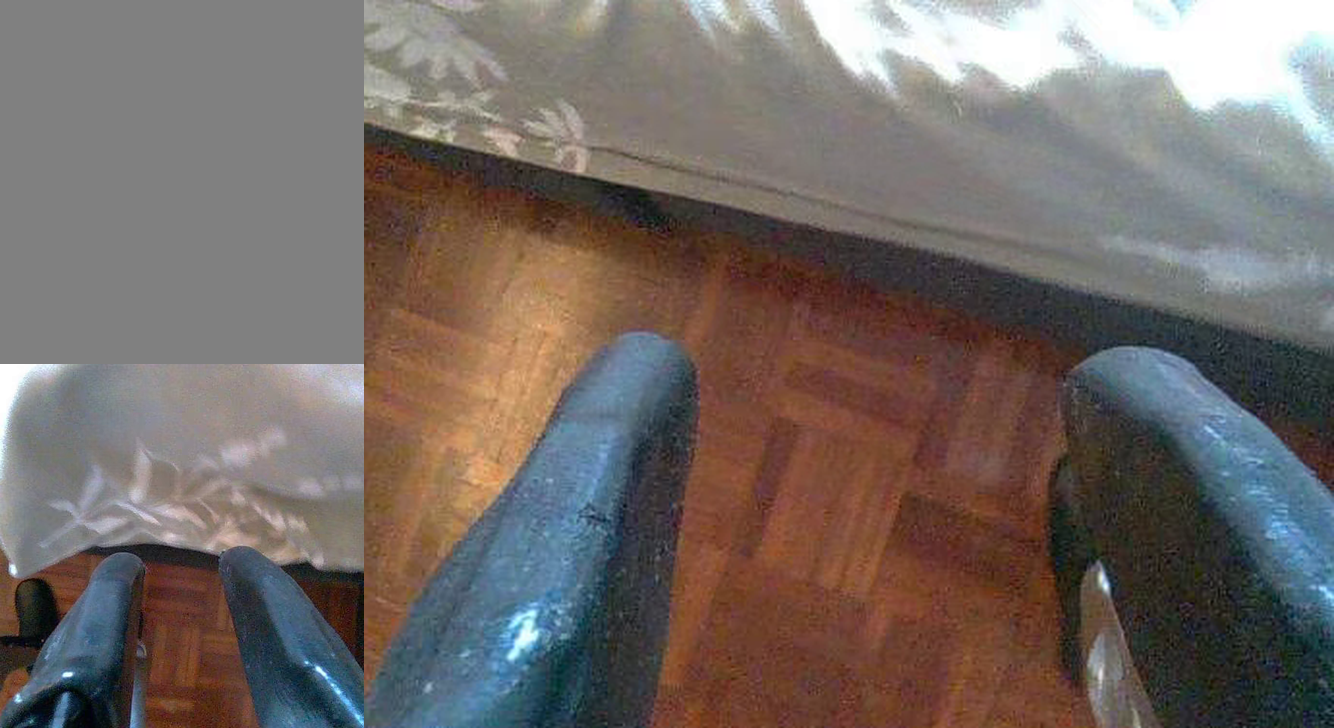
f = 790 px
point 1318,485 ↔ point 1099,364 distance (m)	0.034
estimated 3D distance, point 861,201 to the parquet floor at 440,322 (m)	0.563
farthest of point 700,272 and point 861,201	point 700,272
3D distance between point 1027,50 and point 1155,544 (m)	0.229
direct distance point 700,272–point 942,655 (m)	0.410
